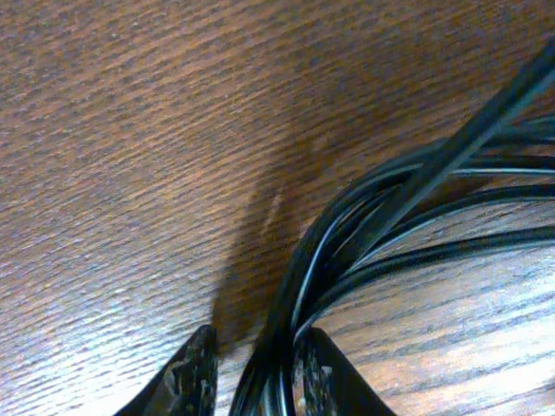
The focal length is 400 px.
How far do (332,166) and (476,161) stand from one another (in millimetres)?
31

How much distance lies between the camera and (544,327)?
0.096 metres

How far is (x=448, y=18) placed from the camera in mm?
80

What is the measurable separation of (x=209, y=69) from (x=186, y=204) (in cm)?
3.0

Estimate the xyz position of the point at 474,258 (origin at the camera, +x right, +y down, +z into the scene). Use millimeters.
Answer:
(45, 12, 92)

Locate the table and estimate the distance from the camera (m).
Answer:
(61, 134), 0.087 m

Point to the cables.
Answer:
(390, 213)

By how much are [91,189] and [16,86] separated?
0.027m

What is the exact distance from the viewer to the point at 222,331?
9.8 centimetres

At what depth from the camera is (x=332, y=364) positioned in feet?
0.241

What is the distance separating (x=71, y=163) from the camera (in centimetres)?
8.9

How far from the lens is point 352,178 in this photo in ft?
0.290

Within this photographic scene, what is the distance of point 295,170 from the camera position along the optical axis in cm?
8.8

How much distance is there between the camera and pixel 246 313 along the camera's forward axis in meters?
0.097

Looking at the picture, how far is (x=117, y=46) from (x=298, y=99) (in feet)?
0.132

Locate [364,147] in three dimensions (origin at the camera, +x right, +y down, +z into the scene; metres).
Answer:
(0.019, -0.013, 0.087)
